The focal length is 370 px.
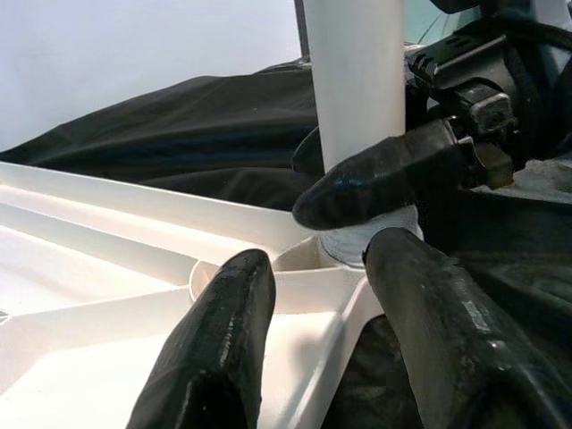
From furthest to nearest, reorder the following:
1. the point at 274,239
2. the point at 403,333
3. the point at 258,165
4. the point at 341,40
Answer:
the point at 258,165, the point at 274,239, the point at 341,40, the point at 403,333

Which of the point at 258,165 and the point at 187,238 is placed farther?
the point at 258,165

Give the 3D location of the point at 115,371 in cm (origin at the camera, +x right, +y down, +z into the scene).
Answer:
(-8.0, 7.3, 16.9)

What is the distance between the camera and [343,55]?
0.126 meters

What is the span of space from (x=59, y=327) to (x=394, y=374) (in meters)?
0.162

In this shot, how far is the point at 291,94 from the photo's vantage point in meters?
0.400

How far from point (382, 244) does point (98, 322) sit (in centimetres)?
15.3

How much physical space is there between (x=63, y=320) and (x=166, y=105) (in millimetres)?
317

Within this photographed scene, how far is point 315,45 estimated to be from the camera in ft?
0.431

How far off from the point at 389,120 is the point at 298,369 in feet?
0.348

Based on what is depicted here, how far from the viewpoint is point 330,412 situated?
0.142 metres

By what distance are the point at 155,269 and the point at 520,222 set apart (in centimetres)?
20.3

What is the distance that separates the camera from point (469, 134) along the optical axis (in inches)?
4.91

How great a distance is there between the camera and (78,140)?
41.7 cm

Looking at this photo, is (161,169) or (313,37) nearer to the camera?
(313,37)

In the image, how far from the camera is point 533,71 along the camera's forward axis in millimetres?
128

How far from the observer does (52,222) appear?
0.251m

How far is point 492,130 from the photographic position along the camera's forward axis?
0.404 feet

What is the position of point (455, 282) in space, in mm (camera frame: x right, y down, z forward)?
(31, 13, 68)

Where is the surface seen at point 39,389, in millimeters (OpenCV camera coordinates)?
(-114, 80, 168)

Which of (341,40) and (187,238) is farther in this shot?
(187,238)

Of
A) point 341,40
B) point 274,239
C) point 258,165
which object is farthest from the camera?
point 258,165

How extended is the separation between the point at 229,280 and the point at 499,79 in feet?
0.390
